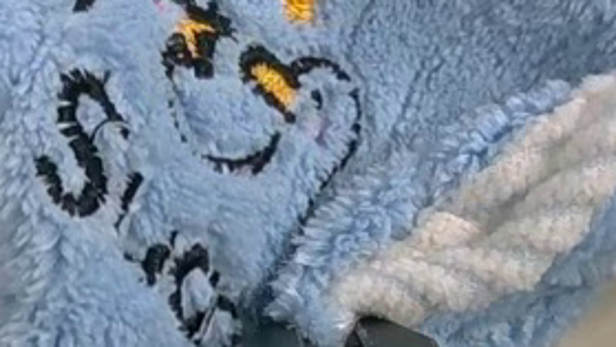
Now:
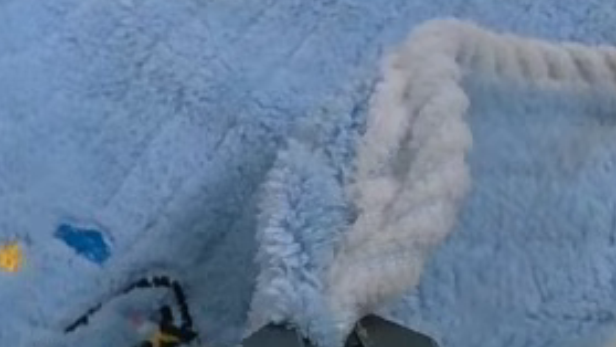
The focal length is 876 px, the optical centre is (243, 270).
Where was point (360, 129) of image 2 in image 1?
moved
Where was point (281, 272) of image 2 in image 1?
moved
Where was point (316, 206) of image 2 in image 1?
moved
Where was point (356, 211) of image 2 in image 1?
moved
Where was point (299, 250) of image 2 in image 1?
moved
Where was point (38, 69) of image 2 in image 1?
out of view
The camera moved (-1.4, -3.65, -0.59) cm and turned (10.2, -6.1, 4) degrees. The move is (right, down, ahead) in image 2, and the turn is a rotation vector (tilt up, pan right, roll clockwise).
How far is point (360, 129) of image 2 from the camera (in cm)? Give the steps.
Match in image 1: it moved, so can't triangulate
Estimated depth ≈ 10.7 cm
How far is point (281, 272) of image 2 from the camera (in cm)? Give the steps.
Match in image 1: it moved, so can't triangulate
Estimated depth ≈ 9.3 cm
